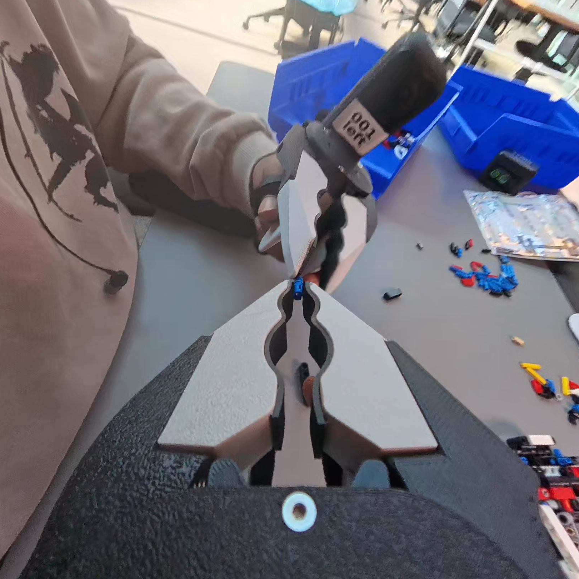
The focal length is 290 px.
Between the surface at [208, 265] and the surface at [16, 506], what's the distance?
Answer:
Approximately 22.5 centimetres.
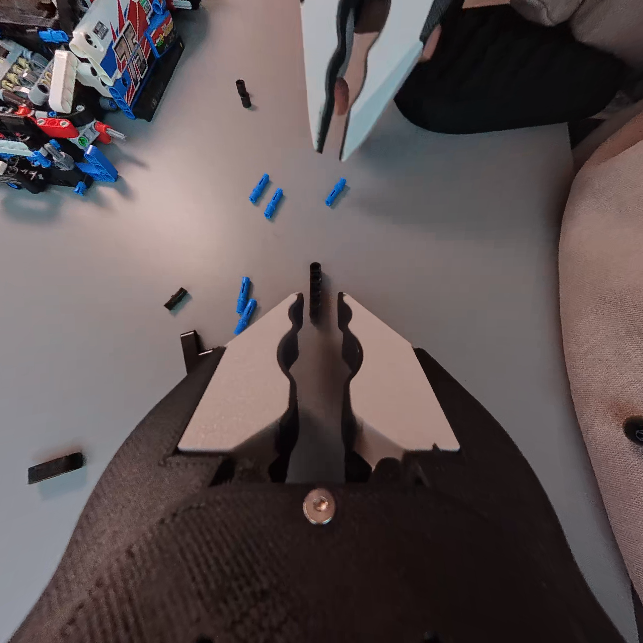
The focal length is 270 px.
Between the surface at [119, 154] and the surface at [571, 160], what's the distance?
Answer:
Approximately 35.2 centimetres.
